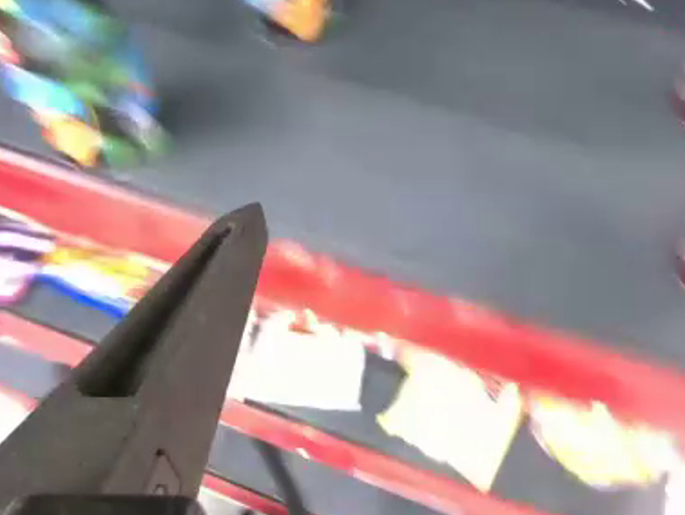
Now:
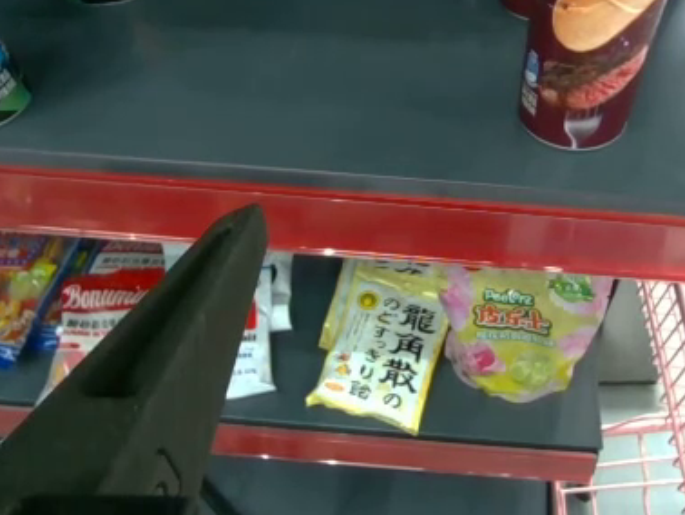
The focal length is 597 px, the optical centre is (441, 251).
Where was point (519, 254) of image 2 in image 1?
[651, 422]
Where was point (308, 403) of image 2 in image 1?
[388, 431]
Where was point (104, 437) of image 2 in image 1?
on the gripper
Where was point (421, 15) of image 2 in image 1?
[593, 110]
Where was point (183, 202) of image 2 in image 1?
[321, 287]
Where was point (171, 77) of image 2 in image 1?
[330, 140]
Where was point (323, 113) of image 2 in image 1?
[474, 217]
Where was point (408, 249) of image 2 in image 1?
[534, 387]
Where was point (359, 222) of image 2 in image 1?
[490, 350]
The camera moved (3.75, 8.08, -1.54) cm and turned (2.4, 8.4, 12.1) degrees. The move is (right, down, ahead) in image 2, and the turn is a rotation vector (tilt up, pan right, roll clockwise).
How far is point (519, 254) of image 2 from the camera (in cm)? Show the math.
Match in image 1: (651, 422)
Lens distortion: small
Corrected for the turn = (651, 422) rotated by (-2.4, -8.4, -12.1) degrees = (591, 404)
Disparity in y = 404 - 254 = 150 px
Pixels from centre = 404 - 251 = 153 px
Depth = (focal length * move down - pixels from centre * move ahead) / disparity = (597 * 8.08 - 153 * (-1.54)) / 150 = (4823.76 - (-235.62)) / 150 = 5059.38 / 150 = 33.7 cm
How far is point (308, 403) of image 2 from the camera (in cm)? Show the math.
Match in image 1: (388, 431)
Lens distortion: small
Corrected for the turn = (388, 431) rotated by (-2.4, -8.4, -12.1) degrees = (341, 479)
Disparity in y = 479 - 403 = 76 px
Pixels from centre = 479 - 251 = 228 px
Depth = (focal length * move down - pixels from centre * move ahead) / disparity = (597 * 8.08 - 228 * (-1.54)) / 76 = (4823.76 - (-351.12)) / 76 = 5174.88 / 76 = 68.1 cm
